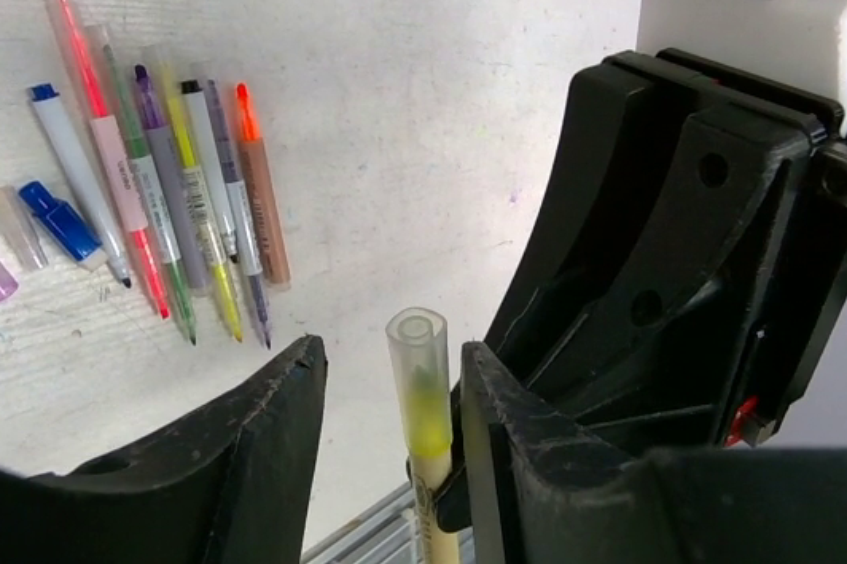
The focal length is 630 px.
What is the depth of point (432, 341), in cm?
13.4
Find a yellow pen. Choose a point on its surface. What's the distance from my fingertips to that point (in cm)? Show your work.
Where the fingertips would meet: at (390, 354), depth ≈ 14.9 cm
Yellow pen: at (155, 54), depth ≈ 26.6 cm
Ahead = object depth - fingertip depth = 26.6 - 14.9 = 11.7 cm
Right of the fingertips ≈ -10.5 cm
Down from the fingertips ≈ -11.4 cm
Distance = √(ahead² + right² + down²) = √(11.7² + (-10.5)² + (-11.4)²) = 19.4 cm
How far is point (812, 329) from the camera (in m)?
0.149
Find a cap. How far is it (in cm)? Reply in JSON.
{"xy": [8, 214], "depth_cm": 23.7}
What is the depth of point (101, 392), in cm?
27.9
